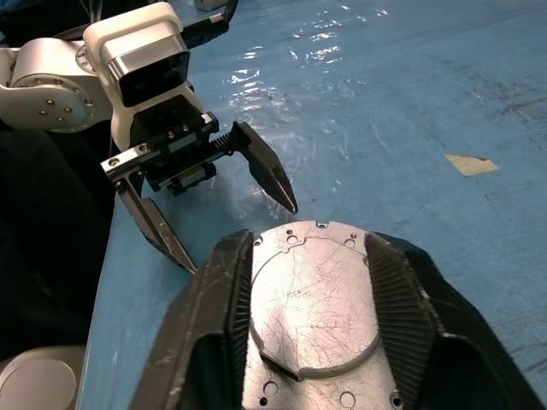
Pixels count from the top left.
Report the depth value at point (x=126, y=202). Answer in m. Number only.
0.187
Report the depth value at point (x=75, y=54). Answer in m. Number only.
0.235
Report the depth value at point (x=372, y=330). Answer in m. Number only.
0.094
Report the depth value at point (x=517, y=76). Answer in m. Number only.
0.312
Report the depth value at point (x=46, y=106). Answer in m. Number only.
0.235
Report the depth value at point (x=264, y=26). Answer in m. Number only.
0.534
